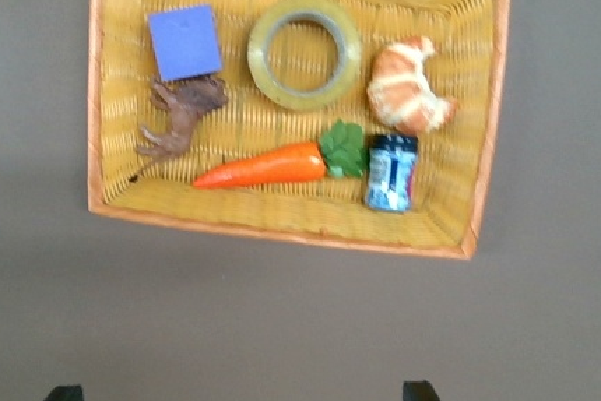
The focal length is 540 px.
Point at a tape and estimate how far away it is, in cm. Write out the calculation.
Location: (303, 7)
Edge pixels: (253, 78), (355, 27)
Apparent span = sqrt((355 - 253)^2 + (78 - 27)^2) = 114 px
True span: about 11.2 cm
Depth = focal length * true span / apparent span = 540 * 11.2 / 114 = 53.1 cm
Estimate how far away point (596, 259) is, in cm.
60.4
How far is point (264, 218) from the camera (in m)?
0.554
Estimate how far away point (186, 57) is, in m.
0.513
